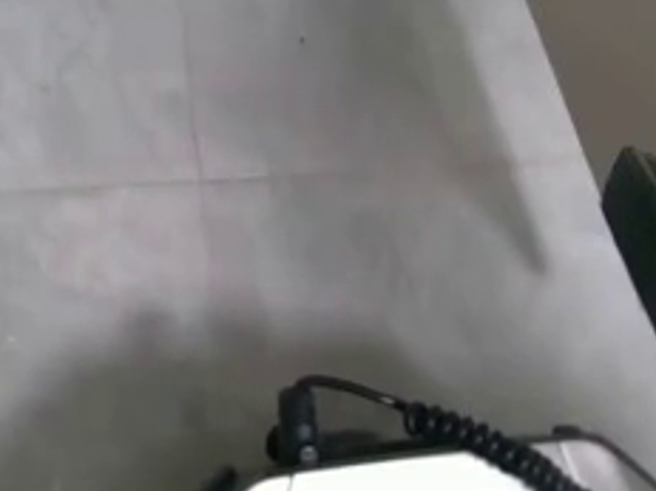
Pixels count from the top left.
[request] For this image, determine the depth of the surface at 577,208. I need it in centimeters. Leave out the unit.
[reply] 92.8
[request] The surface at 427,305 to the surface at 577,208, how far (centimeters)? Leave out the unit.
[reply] 18.6
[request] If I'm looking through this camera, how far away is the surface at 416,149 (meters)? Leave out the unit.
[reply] 0.887
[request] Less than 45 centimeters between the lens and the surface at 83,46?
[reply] no
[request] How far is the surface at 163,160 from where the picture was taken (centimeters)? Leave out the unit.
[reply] 80.9
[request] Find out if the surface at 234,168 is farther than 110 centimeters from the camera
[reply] no
